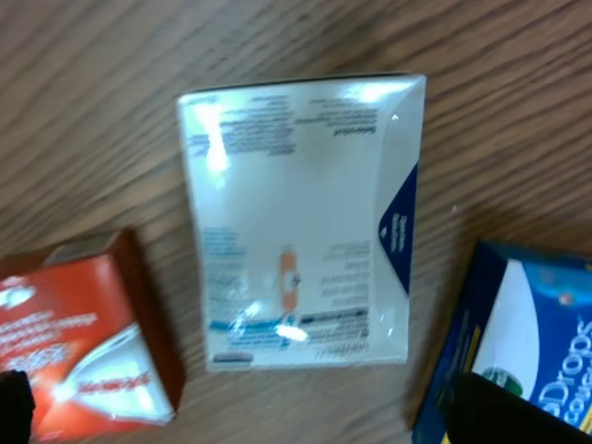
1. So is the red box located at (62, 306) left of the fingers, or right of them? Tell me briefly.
Left.
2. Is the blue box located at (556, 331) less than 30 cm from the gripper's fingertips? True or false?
True
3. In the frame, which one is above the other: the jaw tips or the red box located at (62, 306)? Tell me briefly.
In the frame, the red box located at (62, 306) is above the jaw tips.
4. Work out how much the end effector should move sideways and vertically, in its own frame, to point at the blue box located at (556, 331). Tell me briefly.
The gripper should go 12.8 cm right and 3.4 cm down.
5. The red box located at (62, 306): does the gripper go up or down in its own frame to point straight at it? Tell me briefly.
Move the gripper down.
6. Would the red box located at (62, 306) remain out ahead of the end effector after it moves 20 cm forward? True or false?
False
